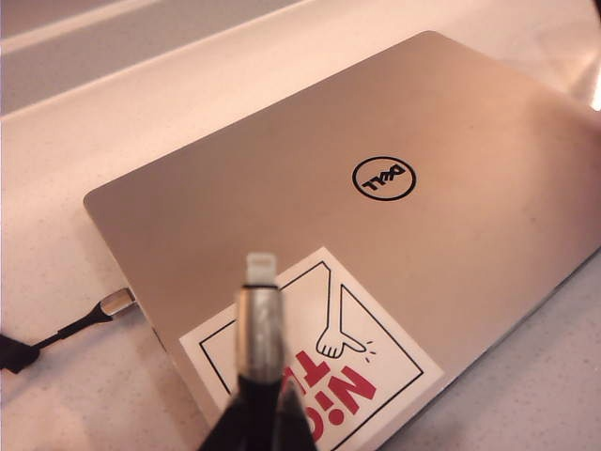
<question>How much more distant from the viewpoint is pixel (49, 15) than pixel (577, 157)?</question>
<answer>~8.3 centimetres</answer>
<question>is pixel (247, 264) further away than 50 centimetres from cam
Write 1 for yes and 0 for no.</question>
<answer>0</answer>
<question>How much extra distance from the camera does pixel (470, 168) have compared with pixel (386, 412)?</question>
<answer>~8.9 centimetres</answer>
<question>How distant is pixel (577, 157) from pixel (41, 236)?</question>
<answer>~35.2 centimetres</answer>
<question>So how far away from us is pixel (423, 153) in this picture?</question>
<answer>~28.4 centimetres</answer>
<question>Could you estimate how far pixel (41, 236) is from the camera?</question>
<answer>~28.3 centimetres</answer>
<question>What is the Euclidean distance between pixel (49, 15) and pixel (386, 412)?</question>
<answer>~39.9 centimetres</answer>
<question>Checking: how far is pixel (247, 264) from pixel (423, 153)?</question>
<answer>~13.8 centimetres</answer>
